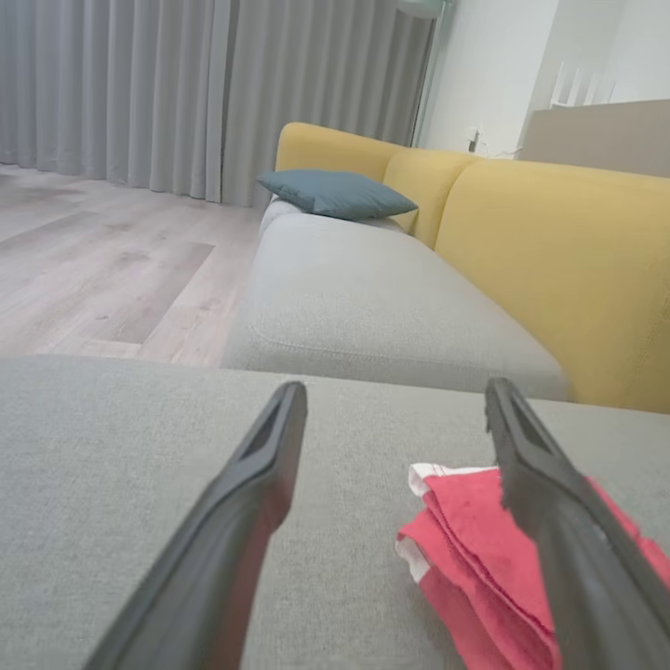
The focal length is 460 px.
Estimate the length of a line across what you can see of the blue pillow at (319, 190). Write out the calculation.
Real span ≈ 64.7 cm
Endpoints: (257, 180), (416, 207)
Span in pixels = √((416 - 257)² + (207 - 180)²) = 161 px
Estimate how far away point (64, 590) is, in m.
0.217
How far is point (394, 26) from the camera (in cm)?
325.3
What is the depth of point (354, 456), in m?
0.356
